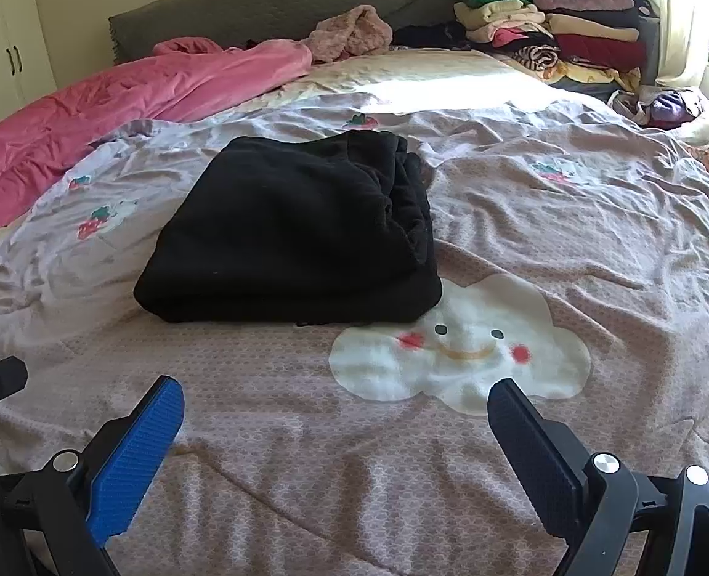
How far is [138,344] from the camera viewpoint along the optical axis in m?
0.23

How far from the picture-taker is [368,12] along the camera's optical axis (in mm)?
1485

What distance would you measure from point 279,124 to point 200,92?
0.53 metres

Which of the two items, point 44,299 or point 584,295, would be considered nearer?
point 584,295

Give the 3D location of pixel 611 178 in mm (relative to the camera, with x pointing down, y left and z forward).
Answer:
(-121, -293, 344)

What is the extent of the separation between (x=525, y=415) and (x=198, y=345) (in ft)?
0.67

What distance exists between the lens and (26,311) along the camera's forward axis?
0.911 feet

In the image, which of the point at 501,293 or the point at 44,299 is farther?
the point at 44,299

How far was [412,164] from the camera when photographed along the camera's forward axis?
34.5cm

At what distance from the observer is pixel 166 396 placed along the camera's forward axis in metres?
0.10

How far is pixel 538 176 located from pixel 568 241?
0.369 ft

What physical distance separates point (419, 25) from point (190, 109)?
1.48 m

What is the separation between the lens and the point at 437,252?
264 millimetres

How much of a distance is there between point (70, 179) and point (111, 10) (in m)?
2.20

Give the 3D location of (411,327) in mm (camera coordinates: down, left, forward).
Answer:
(24, -34, 225)

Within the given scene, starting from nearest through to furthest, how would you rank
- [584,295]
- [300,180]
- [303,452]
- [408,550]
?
[408,550], [303,452], [584,295], [300,180]

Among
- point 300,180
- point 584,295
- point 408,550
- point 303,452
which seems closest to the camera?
point 408,550

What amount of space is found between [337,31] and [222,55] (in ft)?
2.33

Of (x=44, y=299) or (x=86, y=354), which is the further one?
(x=44, y=299)

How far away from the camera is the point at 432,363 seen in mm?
204

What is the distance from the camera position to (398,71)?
1041 millimetres

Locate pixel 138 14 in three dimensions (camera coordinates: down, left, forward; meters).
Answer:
(-1.701, 1.324, 1.599)

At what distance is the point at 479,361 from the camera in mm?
198
